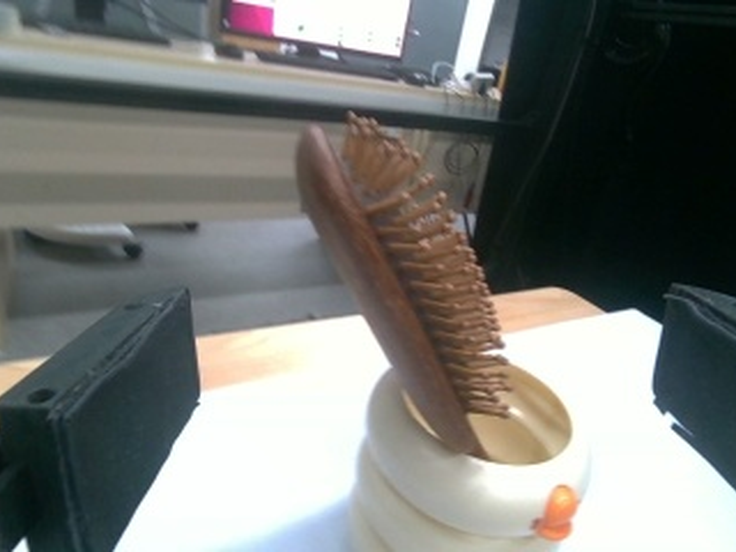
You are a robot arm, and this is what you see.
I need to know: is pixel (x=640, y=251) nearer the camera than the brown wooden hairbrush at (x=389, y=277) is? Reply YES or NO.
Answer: NO
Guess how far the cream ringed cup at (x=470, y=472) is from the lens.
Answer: That's 19.1 cm.
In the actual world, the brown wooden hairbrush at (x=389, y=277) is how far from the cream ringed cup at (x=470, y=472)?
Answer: approx 9.6 cm
